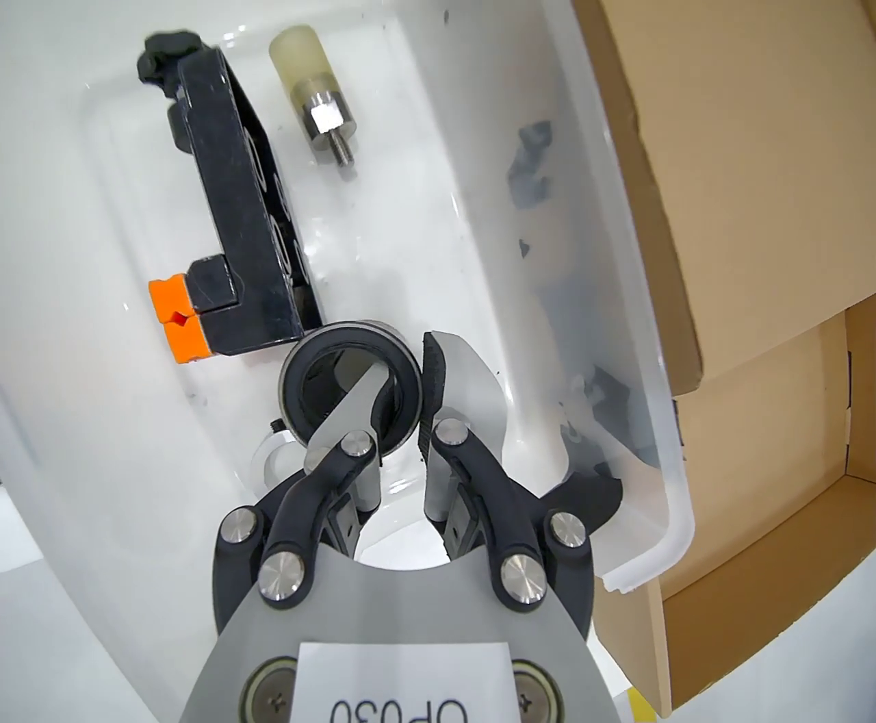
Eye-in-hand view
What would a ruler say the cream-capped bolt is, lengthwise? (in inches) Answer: 2.6 inches
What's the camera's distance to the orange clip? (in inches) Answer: 4.5 inches
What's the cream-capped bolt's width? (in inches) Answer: 1.0 inches
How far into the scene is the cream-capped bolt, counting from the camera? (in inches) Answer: 5.9 inches
